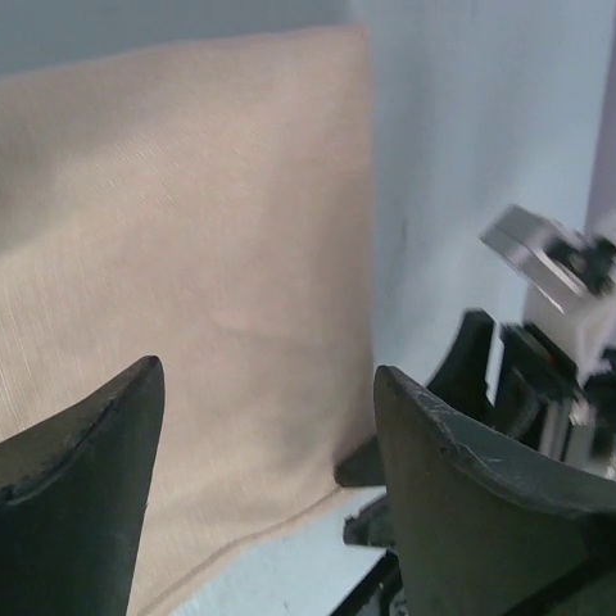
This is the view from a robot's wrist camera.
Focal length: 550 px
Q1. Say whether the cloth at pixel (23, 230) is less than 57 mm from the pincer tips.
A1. No.

